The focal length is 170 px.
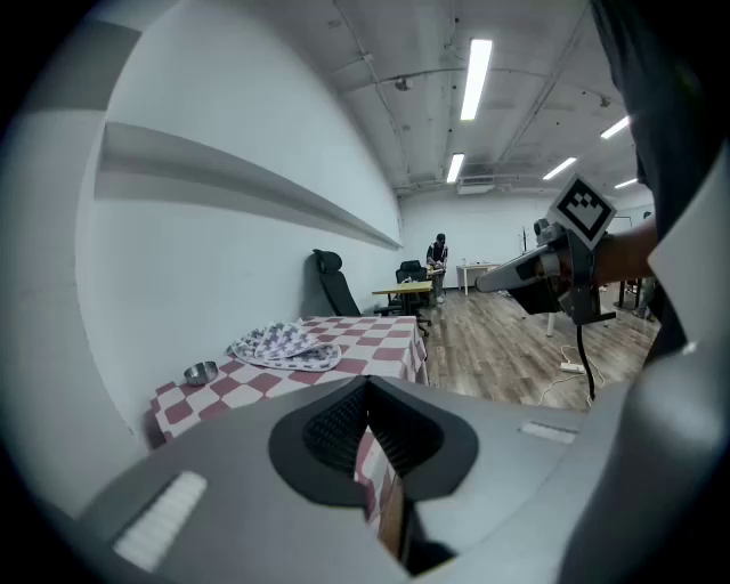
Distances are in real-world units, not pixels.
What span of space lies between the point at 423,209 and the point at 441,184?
34.60 inches

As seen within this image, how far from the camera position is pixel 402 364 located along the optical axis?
0.401 metres

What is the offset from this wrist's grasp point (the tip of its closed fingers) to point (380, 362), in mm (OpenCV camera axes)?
(30, 131, 312)

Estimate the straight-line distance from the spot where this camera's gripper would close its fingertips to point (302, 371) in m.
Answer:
0.382

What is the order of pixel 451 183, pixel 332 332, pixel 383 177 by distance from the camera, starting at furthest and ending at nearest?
pixel 451 183 > pixel 383 177 > pixel 332 332

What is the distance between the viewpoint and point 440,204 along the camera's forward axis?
4.473 metres

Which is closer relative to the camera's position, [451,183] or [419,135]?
[419,135]

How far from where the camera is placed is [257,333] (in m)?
0.603

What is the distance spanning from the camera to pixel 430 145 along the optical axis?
2588 mm

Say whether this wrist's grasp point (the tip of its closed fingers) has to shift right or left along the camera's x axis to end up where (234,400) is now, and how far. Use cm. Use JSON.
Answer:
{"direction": "left", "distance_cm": 29.8}

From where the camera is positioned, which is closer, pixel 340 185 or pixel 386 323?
pixel 386 323

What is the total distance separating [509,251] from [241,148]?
225.64 inches

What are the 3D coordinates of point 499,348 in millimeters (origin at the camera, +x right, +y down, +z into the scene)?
(1467, 637, 1561)

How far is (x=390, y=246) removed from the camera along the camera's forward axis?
371.3 cm

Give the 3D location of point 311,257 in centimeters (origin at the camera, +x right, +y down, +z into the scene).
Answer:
(-36.7, -23.0, 114.1)

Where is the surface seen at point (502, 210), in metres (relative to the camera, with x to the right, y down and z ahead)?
(3.929, -2.307, 3.904)

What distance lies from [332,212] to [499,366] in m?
2.022

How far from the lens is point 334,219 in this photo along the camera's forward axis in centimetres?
146.8

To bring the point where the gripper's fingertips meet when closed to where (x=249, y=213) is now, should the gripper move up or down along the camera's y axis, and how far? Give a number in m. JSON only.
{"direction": "up", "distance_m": 0.419}

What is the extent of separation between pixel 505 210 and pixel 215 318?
6.175m

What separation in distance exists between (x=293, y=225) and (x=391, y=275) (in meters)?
2.718

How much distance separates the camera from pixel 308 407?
65 millimetres

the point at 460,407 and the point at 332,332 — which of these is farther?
the point at 332,332

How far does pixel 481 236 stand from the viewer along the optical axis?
13.786 feet

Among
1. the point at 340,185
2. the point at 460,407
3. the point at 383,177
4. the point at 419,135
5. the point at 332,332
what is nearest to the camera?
the point at 460,407

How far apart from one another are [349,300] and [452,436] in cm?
127.3

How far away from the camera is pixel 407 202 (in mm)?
4763
